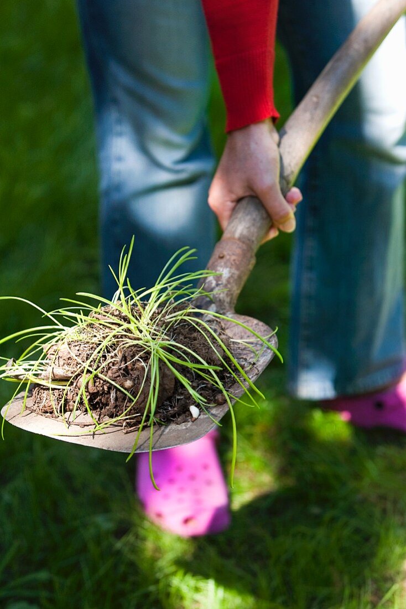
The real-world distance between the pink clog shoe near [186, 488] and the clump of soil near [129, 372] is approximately 41 centimeters.
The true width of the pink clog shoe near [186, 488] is 11 centimeters.
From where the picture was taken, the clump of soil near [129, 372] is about 97 centimeters away.
